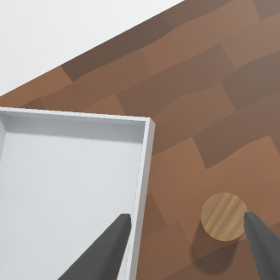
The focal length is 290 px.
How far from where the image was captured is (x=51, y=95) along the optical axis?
0.379 meters

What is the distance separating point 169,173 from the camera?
1.036 ft

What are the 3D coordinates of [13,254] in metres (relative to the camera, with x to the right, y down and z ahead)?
(-0.139, 0.130, 0.344)

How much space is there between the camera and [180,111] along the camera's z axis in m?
0.327

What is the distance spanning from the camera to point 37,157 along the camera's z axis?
362 mm

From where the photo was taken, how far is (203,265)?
0.284 meters

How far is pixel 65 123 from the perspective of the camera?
361 mm

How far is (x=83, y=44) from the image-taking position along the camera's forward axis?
1228 mm

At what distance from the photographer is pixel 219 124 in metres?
0.311

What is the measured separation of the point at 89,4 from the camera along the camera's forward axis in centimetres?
126.2
